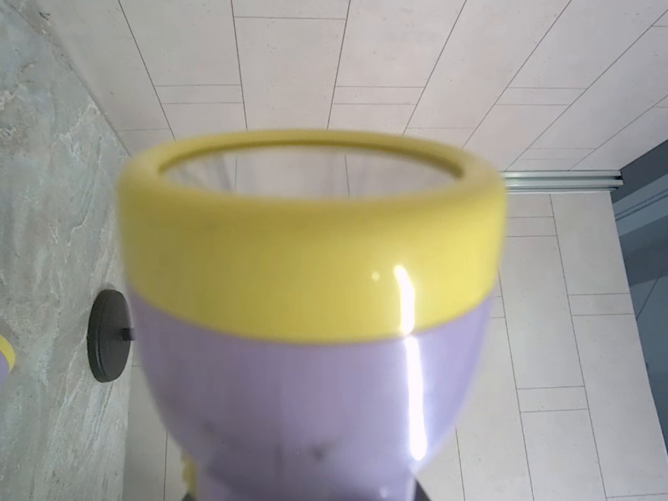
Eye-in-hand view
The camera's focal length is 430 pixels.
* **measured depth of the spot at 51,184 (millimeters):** 415
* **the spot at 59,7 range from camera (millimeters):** 430
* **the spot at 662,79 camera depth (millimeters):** 633
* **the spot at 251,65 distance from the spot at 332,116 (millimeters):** 155
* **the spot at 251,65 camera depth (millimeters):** 540
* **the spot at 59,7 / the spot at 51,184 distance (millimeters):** 180
